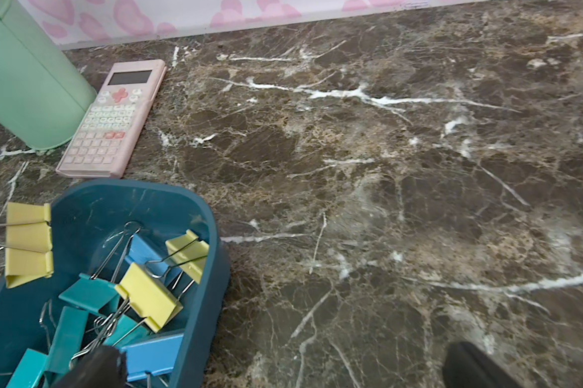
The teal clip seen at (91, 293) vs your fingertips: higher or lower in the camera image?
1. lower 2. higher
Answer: 2
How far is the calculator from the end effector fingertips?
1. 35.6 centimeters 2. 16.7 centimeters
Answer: 1
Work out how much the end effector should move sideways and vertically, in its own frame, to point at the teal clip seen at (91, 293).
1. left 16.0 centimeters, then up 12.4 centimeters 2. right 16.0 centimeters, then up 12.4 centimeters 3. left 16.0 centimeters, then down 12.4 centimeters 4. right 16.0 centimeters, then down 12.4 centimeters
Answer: 3
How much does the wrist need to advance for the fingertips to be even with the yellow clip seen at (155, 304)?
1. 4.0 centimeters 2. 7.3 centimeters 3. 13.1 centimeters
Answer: 3
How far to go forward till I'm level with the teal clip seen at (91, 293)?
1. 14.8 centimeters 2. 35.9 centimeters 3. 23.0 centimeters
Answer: 1
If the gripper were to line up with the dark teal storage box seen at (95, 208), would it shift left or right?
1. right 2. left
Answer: 2
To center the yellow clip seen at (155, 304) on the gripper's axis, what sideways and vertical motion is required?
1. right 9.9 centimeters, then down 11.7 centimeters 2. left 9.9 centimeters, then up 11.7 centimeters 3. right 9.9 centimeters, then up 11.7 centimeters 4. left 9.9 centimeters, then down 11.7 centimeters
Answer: 4
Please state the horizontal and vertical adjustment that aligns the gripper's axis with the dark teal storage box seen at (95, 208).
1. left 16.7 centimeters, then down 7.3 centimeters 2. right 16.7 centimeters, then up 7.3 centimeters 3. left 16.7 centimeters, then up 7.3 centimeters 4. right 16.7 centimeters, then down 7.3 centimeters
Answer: 1
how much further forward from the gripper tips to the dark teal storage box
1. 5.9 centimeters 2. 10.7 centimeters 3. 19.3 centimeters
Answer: 3
